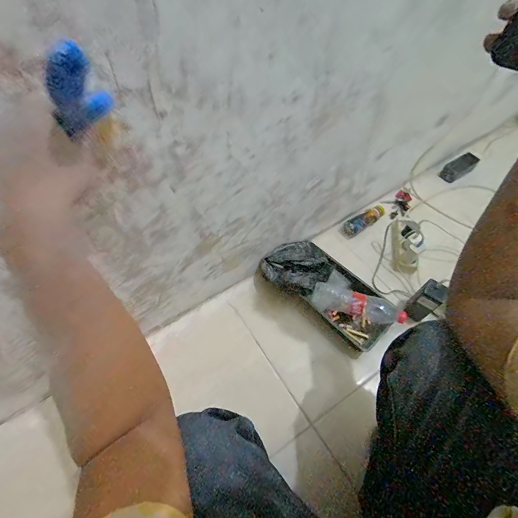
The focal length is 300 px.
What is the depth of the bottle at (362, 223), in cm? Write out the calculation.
Opposite edges: (342, 234), (383, 207)
Actual size ≈ 15.9 cm
Apparent size = √((383 - 342)² + (234 - 207)²) = 49 px
Depth = focal length × actual size / apparent size = 300 × 15.9 / 49 = 97.3 cm
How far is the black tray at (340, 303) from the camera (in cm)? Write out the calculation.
Opposite edges: (273, 249), (383, 334)
Actual size ≈ 37.9 cm
Apparent size = √((383 - 273)² + (334 - 249)²) = 139 px
Depth = focal length × actual size / apparent size = 300 × 37.9 / 139 = 81.8 cm
